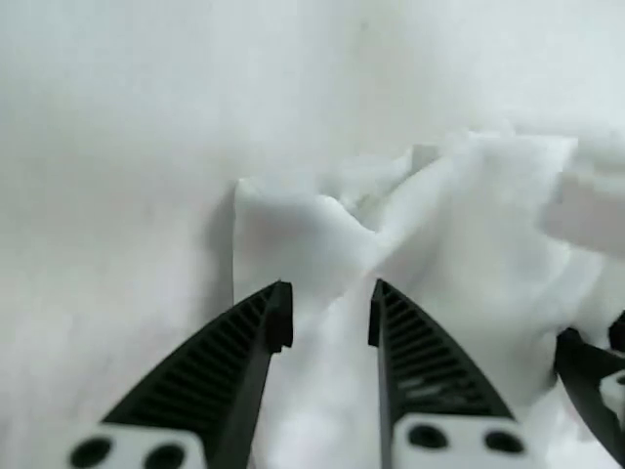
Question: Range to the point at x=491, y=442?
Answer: about 2.9 inches

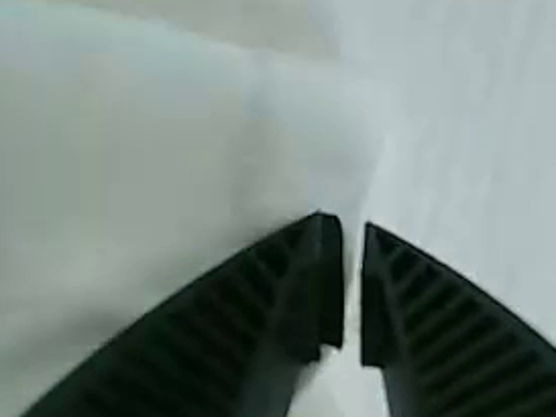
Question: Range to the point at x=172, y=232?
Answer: about 6.3 inches

